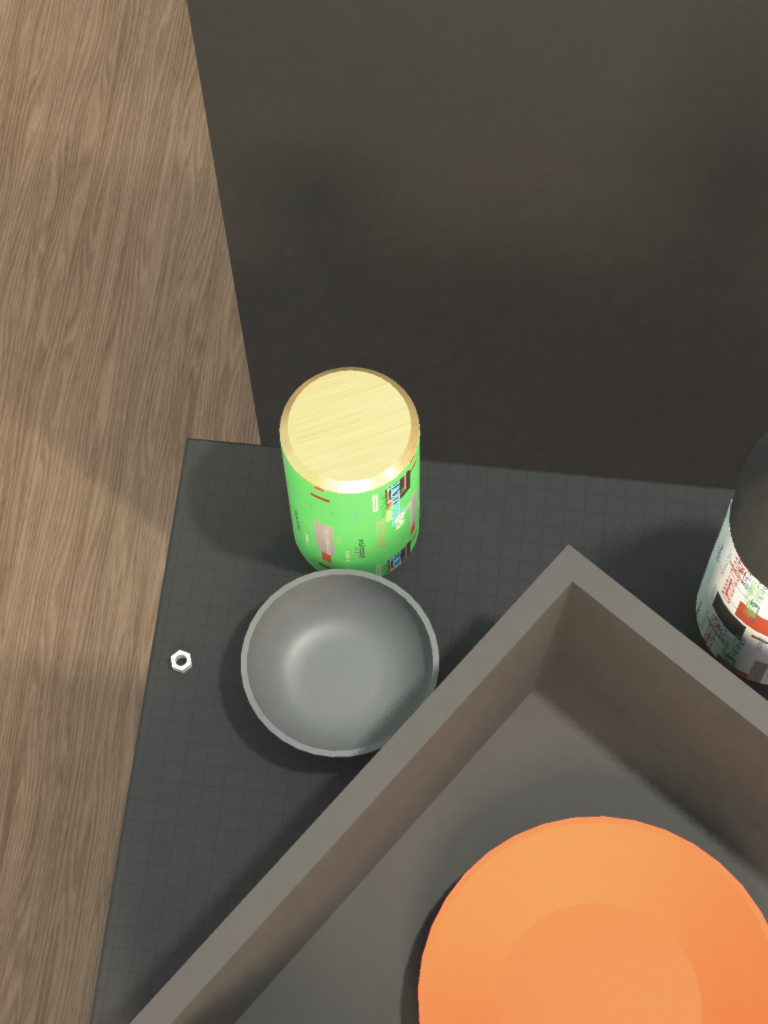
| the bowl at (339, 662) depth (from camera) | 100 cm |
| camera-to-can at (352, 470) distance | 91 cm |
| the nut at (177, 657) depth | 100 cm |
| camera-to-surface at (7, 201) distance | 207 cm |
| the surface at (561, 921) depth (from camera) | 94 cm |
